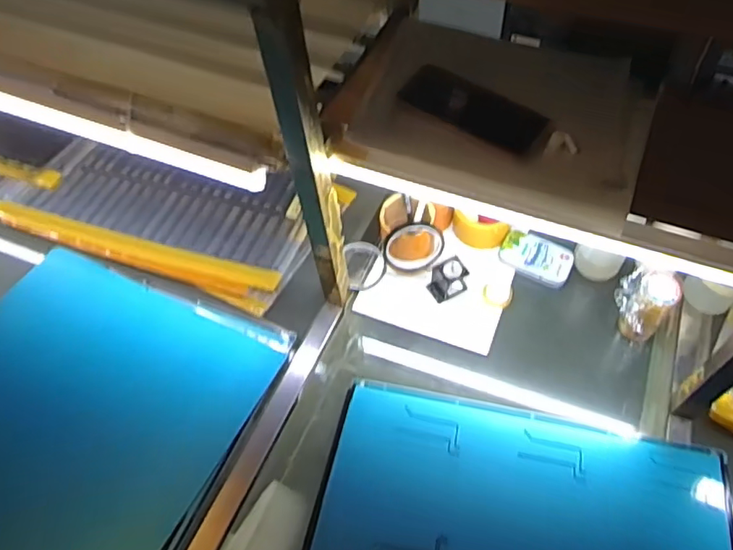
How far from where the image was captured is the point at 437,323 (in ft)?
2.734

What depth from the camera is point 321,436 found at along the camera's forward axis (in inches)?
29.66

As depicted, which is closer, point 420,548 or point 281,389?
point 420,548

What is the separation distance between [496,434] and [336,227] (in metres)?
0.349

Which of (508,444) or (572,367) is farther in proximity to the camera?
(572,367)

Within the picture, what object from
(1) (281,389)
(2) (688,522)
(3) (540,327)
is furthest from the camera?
(3) (540,327)

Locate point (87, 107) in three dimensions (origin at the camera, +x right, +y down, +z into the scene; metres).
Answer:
(-0.332, -0.203, 0.685)

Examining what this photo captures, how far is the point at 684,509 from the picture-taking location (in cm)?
65.5

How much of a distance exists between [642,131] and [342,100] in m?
0.343

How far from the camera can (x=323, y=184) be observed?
0.631 m

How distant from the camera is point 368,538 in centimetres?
68.6

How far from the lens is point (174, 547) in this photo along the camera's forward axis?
27.59 inches

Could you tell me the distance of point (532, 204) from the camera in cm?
55.8

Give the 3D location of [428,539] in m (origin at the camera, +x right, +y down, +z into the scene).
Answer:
(0.078, 0.318, 0.676)

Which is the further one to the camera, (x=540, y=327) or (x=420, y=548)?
(x=540, y=327)

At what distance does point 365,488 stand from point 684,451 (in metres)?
0.418

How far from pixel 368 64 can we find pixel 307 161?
0.176m

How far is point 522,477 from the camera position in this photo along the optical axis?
69.9cm

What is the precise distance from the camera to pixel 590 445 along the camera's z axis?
712 millimetres

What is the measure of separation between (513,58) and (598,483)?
21.82 inches

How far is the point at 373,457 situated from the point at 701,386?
43.1cm

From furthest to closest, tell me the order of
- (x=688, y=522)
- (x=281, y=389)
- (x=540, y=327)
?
(x=540, y=327)
(x=281, y=389)
(x=688, y=522)

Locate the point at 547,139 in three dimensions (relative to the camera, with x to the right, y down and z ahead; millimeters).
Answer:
(195, -146, 562)
